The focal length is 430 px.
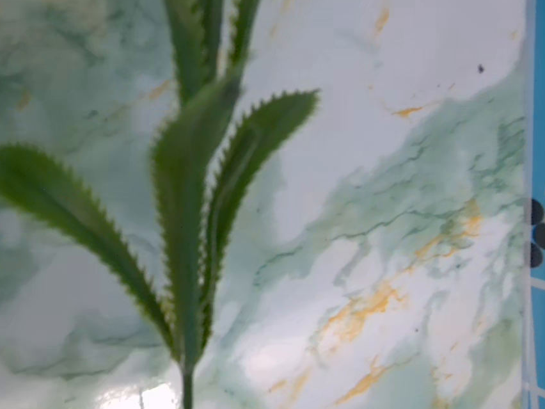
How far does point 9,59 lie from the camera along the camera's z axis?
0.084 metres

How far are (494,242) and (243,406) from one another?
0.324 feet

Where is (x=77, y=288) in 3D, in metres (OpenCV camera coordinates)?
(-0.048, 0.019, 0.098)

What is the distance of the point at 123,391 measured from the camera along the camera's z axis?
10.8 centimetres

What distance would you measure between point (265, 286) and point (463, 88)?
0.080 metres

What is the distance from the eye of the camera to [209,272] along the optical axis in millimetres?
107

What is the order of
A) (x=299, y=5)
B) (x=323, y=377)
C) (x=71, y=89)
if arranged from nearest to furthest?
1. (x=71, y=89)
2. (x=299, y=5)
3. (x=323, y=377)

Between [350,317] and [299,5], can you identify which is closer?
[299,5]

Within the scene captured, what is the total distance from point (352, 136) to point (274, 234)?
0.034 meters

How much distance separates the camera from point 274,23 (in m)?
0.113

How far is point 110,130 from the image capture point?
0.318 feet

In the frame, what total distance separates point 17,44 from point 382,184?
0.104m

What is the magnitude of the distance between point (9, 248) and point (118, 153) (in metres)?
0.033

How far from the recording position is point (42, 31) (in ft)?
0.285

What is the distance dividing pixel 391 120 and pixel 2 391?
0.412 ft

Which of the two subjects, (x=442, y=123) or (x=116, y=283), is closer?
(x=116, y=283)

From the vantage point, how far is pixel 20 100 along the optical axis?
0.086 m

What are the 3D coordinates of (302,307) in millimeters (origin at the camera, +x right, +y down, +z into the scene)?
(8, 29, 131)

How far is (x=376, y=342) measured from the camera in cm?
14.8

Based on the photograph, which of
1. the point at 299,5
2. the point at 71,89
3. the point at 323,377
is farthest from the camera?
the point at 323,377

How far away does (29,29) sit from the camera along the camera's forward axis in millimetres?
85

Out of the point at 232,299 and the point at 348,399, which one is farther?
the point at 348,399

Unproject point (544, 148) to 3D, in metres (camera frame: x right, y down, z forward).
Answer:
(0.119, -0.022, 0.233)
